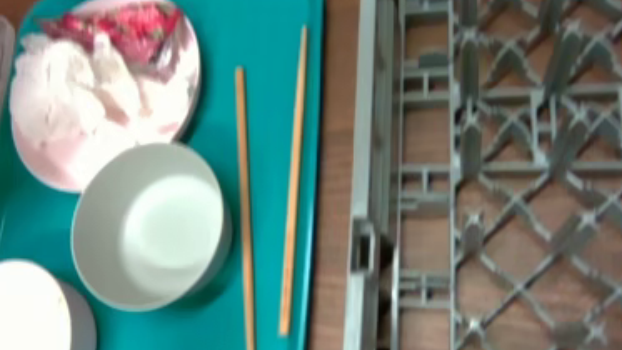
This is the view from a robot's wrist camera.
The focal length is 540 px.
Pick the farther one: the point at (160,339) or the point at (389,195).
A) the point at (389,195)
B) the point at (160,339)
B)

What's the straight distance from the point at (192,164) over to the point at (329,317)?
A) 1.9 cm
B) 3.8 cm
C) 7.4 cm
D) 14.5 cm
D)

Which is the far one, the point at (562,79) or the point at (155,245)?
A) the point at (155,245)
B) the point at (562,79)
A)

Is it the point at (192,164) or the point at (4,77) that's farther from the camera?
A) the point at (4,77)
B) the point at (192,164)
A)

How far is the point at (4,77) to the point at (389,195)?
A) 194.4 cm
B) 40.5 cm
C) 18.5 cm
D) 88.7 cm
B)

